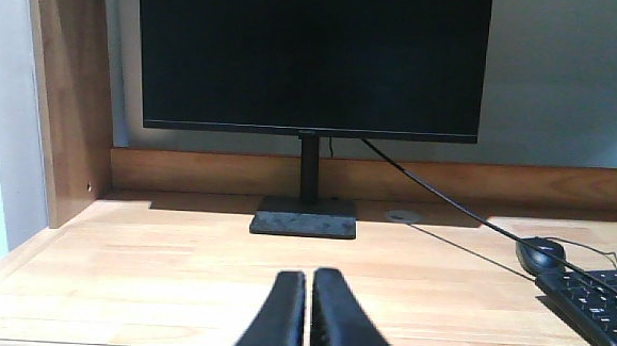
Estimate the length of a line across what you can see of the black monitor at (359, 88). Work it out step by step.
Real size ≈ 52.2 cm
Endpoints: (142, 88), (482, 88)
Size in the image = 482 − 142 = 340 px
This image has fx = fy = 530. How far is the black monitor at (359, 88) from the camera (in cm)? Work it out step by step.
Distance = focal length × real size / size in the image = 530 × 52.2 / 340 = 81.4 cm
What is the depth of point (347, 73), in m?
0.809
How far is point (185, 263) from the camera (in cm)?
70.8
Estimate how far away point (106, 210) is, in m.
0.908
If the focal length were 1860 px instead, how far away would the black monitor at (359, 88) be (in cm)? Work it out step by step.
Distance = focal length × real size / size in the image = 1860 × 52.2 / 340 = 285.6 cm
